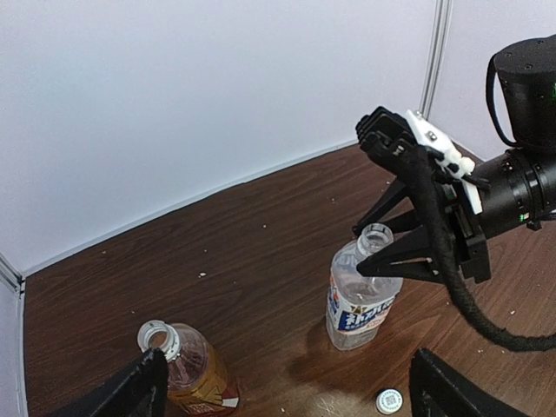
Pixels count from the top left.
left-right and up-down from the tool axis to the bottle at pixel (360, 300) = right by 6.4 cm, down by 8.2 cm
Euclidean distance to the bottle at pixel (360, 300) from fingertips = 16.8 cm
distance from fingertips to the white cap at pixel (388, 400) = 28.3 cm
